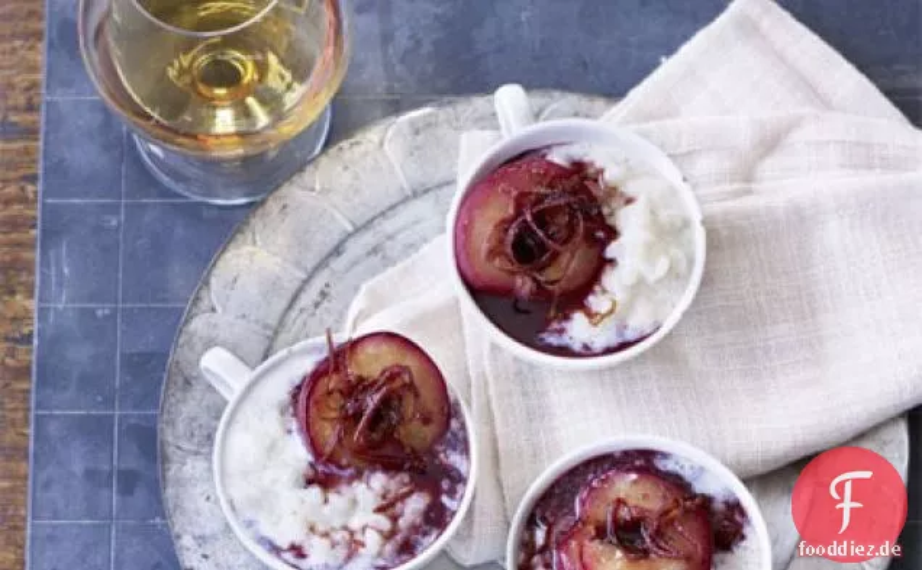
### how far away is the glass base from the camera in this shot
about 33.7 inches

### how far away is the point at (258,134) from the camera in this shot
about 32.2 inches

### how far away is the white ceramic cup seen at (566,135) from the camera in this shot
about 30.9 inches

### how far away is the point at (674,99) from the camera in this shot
about 32.4 inches

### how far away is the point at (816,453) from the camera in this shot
about 31.4 inches

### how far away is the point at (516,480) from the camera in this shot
about 30.8 inches

